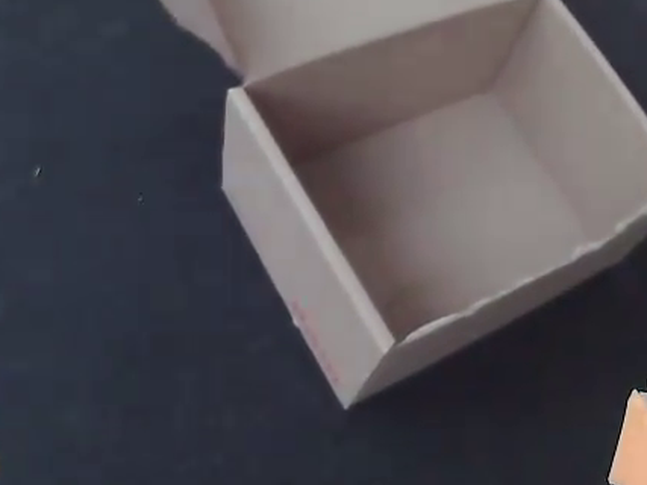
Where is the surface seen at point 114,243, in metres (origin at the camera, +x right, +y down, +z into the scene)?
(-0.102, 0.000, 0.401)

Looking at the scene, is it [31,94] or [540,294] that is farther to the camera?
[31,94]

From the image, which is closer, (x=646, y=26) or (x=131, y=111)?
(x=131, y=111)

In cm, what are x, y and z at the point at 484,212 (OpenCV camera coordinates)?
(8.5, -1.6, 43.6)

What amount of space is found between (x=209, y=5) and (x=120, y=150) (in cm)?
11.8

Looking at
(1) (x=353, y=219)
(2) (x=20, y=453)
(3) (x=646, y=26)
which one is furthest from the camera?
(3) (x=646, y=26)

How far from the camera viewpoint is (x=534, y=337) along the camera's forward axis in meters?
0.413

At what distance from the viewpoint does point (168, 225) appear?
40.9 cm

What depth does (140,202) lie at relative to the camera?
0.412m

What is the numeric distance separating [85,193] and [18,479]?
14.9cm

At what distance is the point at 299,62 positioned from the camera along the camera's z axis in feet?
1.139

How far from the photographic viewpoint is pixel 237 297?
39.8 centimetres

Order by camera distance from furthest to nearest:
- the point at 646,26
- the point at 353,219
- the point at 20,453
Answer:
the point at 646,26 > the point at 353,219 > the point at 20,453

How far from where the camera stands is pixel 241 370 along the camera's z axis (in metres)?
0.384

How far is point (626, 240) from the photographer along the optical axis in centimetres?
37.8

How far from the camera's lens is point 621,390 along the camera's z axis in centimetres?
40.8

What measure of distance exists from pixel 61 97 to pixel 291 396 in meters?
0.204

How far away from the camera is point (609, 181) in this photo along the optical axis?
0.401 metres

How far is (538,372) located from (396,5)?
0.192 meters

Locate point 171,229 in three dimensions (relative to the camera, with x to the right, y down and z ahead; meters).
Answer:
(-0.075, -0.007, 0.408)

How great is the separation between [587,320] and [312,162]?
167 millimetres

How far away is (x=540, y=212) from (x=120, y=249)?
0.221m

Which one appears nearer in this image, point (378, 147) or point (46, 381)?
point (46, 381)
